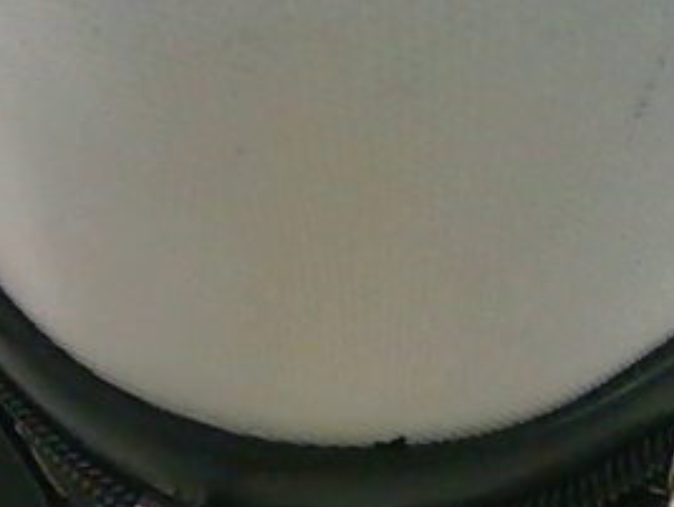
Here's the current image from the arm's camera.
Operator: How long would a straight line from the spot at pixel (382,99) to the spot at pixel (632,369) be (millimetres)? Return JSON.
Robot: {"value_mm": 47}
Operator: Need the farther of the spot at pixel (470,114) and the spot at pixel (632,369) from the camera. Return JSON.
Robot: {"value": "spot at pixel (632,369)"}
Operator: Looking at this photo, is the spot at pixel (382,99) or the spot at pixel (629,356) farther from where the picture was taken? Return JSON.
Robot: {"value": "spot at pixel (629,356)"}
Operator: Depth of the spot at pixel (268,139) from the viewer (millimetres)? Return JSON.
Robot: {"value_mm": 72}
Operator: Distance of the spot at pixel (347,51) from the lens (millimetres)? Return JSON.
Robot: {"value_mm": 67}
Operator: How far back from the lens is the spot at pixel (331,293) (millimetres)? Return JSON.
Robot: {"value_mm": 83}
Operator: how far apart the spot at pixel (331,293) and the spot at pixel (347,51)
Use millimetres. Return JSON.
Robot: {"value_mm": 23}
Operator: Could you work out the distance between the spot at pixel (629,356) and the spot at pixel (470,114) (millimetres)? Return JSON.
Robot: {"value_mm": 40}
